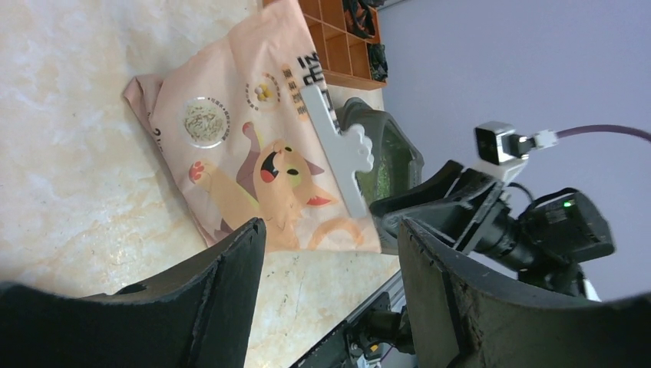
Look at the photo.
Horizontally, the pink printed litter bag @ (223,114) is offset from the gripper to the left.
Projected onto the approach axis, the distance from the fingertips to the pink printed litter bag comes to 169 millimeters.
